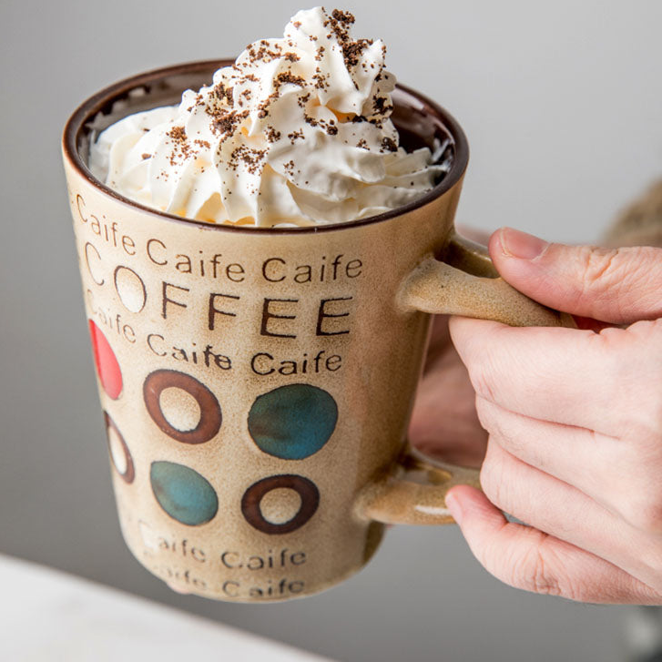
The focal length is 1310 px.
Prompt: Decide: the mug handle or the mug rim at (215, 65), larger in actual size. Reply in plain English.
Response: The mug rim is bigger in reality.

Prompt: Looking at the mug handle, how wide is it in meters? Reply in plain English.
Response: 0.04 m or so.

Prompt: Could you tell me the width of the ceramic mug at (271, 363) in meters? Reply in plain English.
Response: The ceramic mug at (271, 363): about 0.11 m.

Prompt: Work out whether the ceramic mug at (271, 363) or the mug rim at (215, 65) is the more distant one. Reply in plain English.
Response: I'd go with the mug rim.

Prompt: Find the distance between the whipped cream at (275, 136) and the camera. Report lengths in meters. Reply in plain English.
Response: 0.30 m, roughly.

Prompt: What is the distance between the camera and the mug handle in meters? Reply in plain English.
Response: The camera is 0.29 m from the mug handle.

